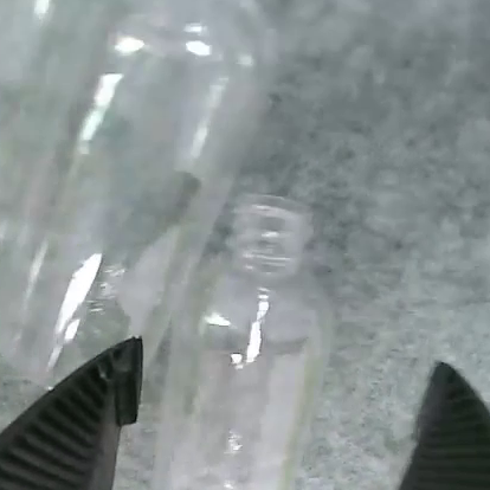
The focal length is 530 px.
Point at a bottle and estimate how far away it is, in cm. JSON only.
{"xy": [250, 340], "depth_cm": 16.8}
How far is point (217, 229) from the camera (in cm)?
15.5
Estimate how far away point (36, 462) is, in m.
0.09
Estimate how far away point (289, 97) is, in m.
0.14
